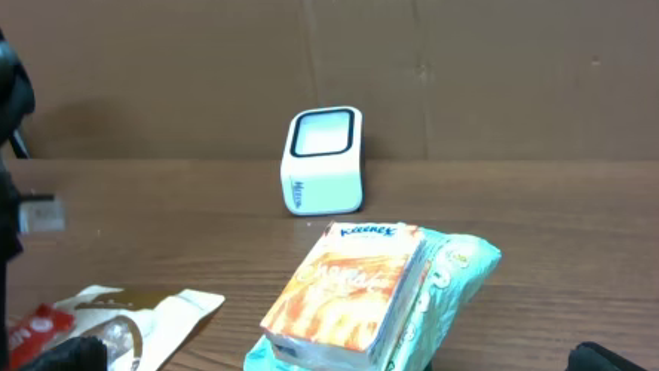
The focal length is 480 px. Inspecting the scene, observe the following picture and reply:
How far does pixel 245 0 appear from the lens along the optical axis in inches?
25.56

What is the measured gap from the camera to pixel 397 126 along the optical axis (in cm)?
64.6

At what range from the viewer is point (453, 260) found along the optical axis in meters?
0.24

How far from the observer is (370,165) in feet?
2.15

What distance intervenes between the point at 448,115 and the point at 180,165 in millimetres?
436

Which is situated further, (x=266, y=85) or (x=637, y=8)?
(x=266, y=85)

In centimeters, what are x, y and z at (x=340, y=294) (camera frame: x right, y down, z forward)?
(0.5, 4.8, 21.0)

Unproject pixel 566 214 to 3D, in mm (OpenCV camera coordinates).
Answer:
(234, 29, 469)

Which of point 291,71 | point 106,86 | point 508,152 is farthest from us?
point 106,86

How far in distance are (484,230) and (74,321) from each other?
0.39m

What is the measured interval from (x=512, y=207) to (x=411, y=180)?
136 millimetres

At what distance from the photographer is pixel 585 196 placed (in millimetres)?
493

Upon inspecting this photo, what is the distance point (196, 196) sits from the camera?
2.143 ft

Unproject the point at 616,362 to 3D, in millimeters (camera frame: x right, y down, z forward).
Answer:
(49, 30, 80)

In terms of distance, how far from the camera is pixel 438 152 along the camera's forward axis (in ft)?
2.10

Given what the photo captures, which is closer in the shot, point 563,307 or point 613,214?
point 563,307

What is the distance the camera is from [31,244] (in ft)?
1.98

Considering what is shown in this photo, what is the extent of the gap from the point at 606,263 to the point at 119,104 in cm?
75.9

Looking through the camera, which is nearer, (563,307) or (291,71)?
(563,307)

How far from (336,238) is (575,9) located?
425mm

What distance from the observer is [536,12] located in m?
0.52

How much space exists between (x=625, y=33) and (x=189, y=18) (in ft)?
1.82

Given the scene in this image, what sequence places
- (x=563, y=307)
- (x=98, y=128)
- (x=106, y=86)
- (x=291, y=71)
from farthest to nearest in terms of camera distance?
(x=98, y=128), (x=106, y=86), (x=291, y=71), (x=563, y=307)
